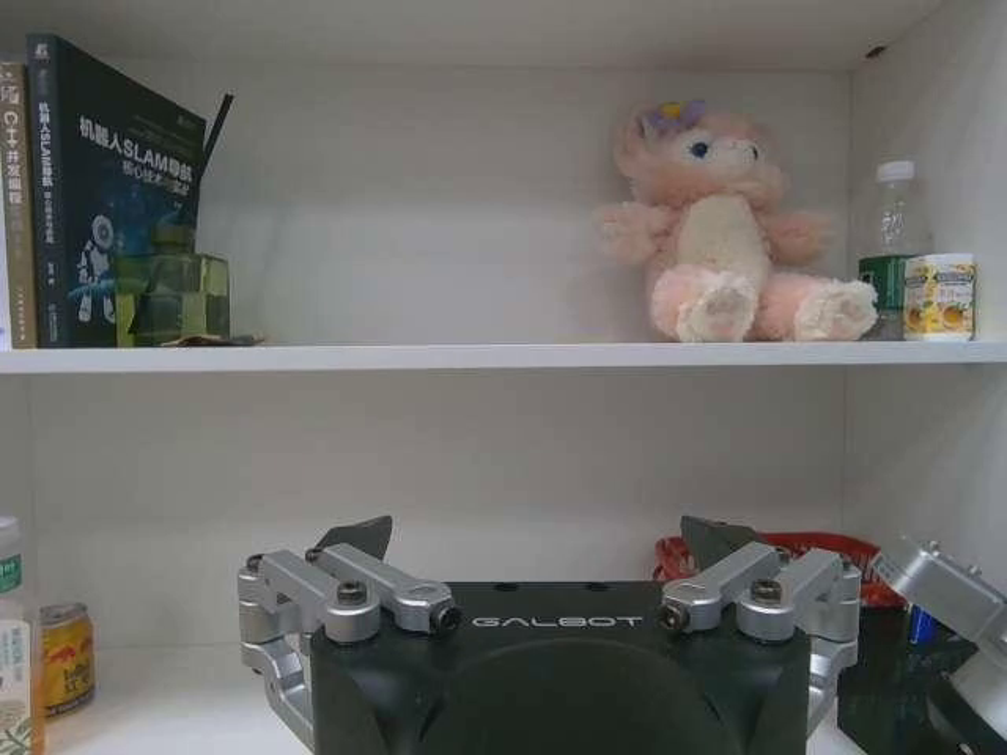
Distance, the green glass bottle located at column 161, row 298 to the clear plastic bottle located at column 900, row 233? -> 71.0 centimetres.
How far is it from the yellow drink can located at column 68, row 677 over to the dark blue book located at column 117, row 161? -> 48.7 centimetres.
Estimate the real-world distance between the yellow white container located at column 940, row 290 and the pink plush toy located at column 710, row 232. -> 20.9 centimetres.
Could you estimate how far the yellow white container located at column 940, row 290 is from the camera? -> 55.3 centimetres.
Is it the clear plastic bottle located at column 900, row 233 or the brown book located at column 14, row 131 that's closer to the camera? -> The brown book.
